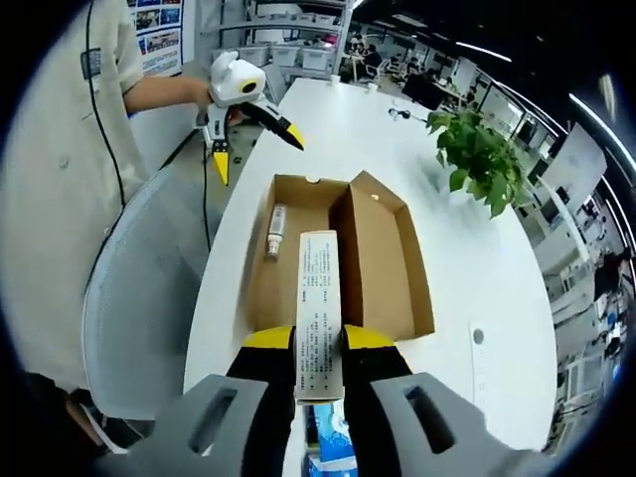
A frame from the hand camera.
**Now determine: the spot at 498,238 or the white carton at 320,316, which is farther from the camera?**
The spot at 498,238 is deeper.

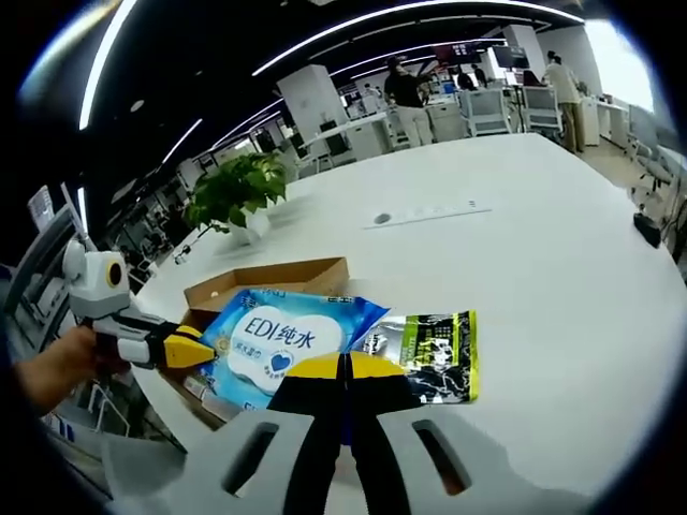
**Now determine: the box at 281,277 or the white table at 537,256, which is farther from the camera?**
The box is deeper.

